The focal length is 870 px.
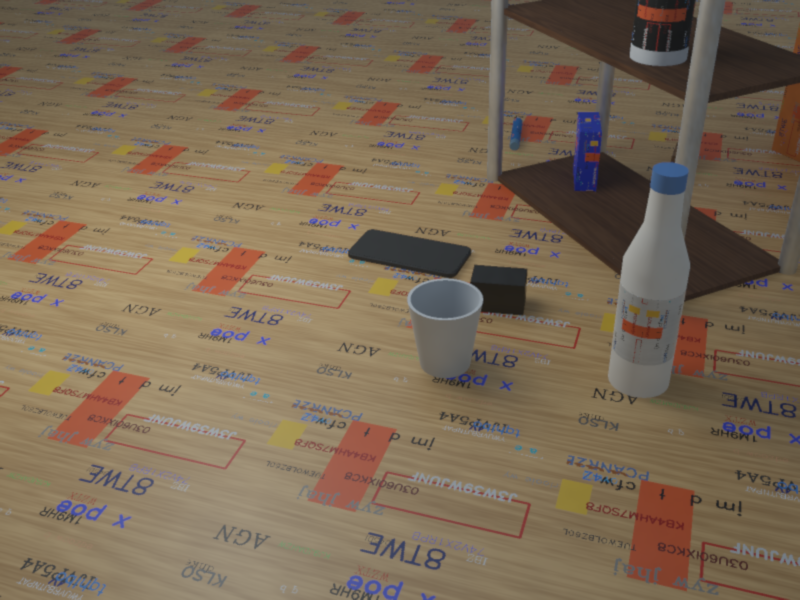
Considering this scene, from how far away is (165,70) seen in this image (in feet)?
5.70

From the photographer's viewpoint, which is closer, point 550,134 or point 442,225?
point 442,225

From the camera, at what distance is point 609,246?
108.9 centimetres

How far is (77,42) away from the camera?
191.5 centimetres

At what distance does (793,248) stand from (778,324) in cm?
11.7

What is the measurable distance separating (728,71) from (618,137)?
0.48 metres

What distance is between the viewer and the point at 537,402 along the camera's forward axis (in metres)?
0.85

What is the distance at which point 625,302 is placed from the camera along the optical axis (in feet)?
2.67

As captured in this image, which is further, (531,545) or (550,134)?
(550,134)

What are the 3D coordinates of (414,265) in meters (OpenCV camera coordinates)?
(0.018, -0.042, 1.063)

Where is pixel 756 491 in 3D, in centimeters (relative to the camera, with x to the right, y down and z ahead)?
(30.7, 16.5, 74.8)

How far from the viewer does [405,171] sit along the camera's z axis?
1.31 meters

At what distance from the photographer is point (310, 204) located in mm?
1226

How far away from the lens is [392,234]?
1.13m

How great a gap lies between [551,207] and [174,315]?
20.43 inches

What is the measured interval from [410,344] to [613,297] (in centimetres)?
25.0

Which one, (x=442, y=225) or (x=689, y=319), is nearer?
(x=689, y=319)

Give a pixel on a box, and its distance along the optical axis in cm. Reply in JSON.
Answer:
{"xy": [587, 151], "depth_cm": 118.5}
